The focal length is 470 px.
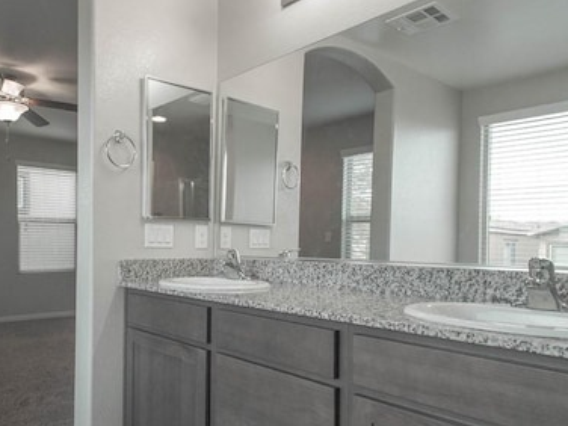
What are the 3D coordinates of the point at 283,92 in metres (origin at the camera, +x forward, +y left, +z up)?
(2.29, 0.01, 0.57)

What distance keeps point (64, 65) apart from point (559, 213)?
350cm

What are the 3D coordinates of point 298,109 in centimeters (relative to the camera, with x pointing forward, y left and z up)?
(226, -6, 48)

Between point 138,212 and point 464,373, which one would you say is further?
point 138,212

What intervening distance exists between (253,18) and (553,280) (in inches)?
66.8

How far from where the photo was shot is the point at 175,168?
229 centimetres

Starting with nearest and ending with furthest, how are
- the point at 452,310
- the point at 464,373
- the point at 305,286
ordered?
the point at 464,373 → the point at 452,310 → the point at 305,286

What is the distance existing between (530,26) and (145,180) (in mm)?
1547

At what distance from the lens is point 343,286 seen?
197 centimetres

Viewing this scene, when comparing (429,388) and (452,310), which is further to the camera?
(452,310)

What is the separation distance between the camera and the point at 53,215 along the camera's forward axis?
232 inches

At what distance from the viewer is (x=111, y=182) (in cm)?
201

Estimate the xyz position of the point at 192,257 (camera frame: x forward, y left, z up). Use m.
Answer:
(2.35, 0.47, -0.23)

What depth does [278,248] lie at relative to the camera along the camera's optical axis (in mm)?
2300

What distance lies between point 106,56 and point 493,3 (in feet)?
4.84

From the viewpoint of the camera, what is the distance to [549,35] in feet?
5.20

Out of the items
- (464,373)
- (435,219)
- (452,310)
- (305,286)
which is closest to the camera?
(464,373)

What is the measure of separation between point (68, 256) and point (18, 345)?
199 centimetres

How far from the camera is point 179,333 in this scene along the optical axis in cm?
176

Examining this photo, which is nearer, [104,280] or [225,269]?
[104,280]

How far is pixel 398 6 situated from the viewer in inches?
71.9

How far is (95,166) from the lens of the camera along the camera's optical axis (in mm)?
1958

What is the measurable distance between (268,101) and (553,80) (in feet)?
3.86
